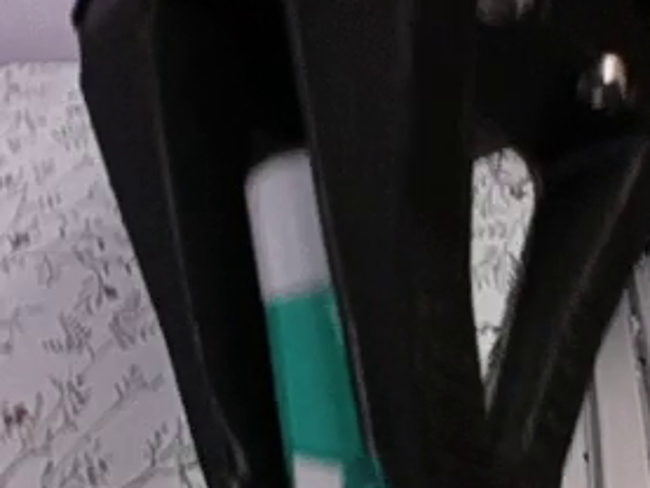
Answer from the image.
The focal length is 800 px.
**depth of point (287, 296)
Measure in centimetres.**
8.3 cm

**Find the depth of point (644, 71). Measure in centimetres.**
10.1 cm

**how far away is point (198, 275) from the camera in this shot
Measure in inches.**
3.6 in

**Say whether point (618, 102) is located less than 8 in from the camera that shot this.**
yes

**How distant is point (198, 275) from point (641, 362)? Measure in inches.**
13.6 in

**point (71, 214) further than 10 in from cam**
yes

